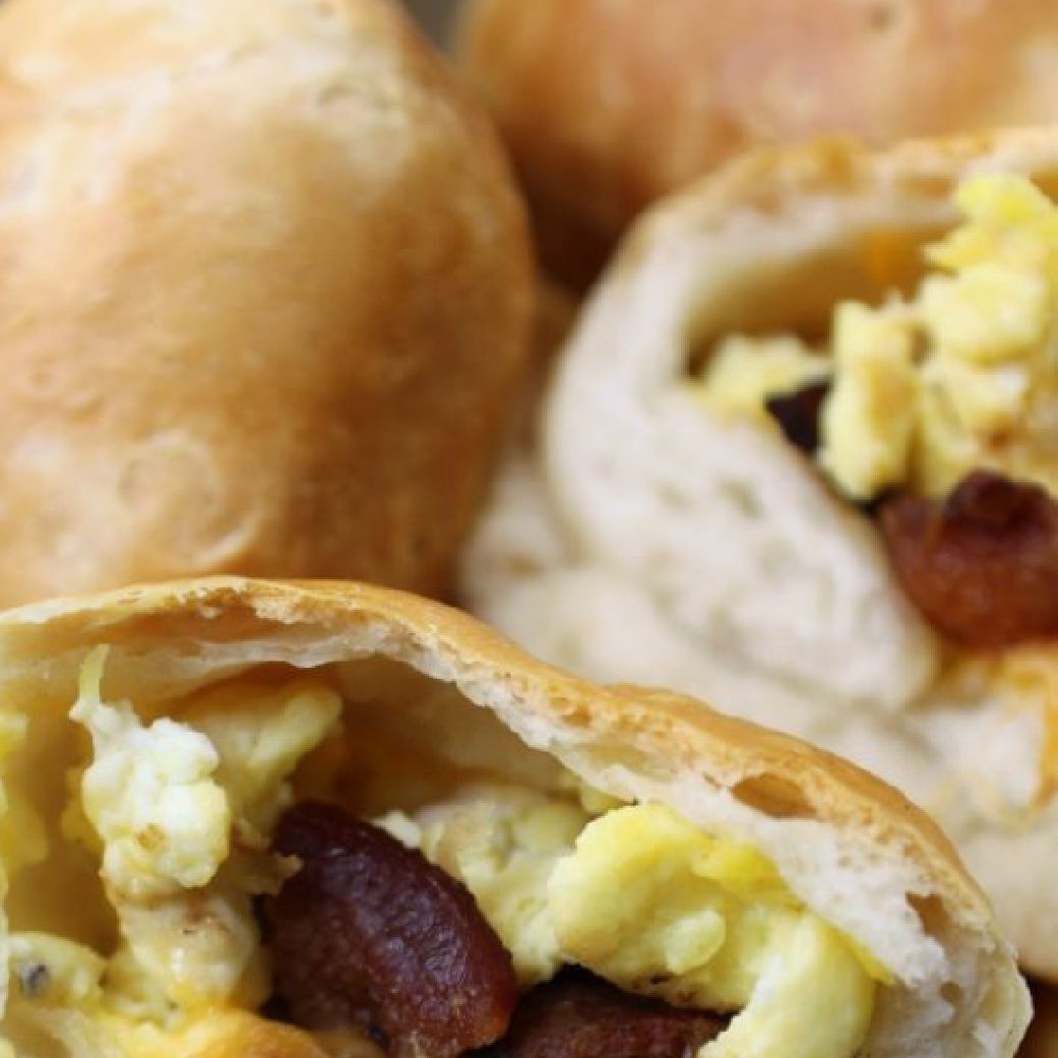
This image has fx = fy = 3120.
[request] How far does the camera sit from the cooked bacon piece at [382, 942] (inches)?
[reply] 7.6 in
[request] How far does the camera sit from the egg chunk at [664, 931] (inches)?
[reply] 7.4 in
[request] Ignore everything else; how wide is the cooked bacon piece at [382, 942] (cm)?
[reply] 1.3 cm
